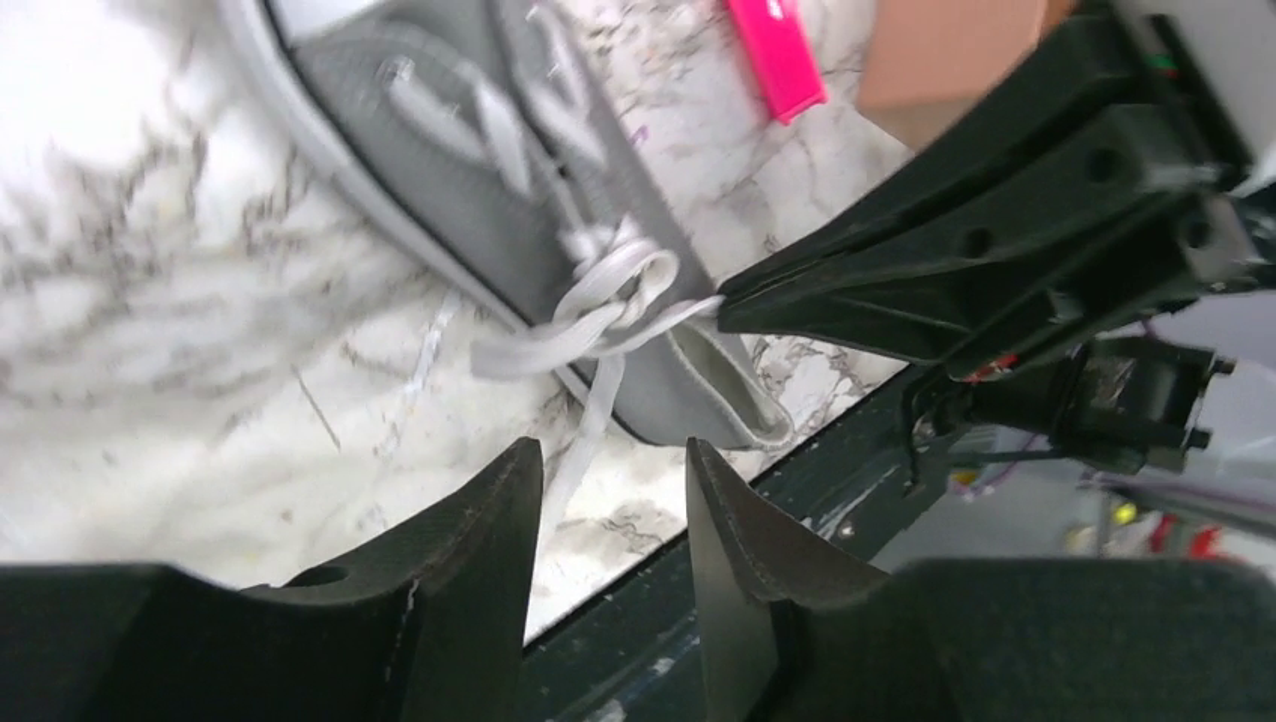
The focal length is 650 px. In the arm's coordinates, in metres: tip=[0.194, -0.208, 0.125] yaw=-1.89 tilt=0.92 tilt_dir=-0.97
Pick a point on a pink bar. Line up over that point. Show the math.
Pink bar: pixel (795, 97)
Going straight down, the gripper lands at: (427, 376)
Error right in the picture ≈ 0.174 m
Error up in the picture ≈ 0.115 m
Picture right, in the arm's axes = (cos(yaw), sin(yaw)) = (cos(-1.89), sin(-1.89)) = (-0.314, -0.949)
Picture up, in the arm's axes = (-sin(yaw), cos(yaw)) = (0.949, -0.314)
Move = error right × picture right + error up × picture up = 0.174 × (-0.314, -0.949) + 0.115 × (0.949, -0.314) = (0.054, -0.201) m
Goal = tip + move = (0.194, -0.208) + (0.054, -0.201) = (0.248, -0.409) m
Distance to move = √(0.054² + (-0.201)²) = 0.208 m
Lined up before moving (within 0.02 m)? 0.208 ≥ 0.02, so no
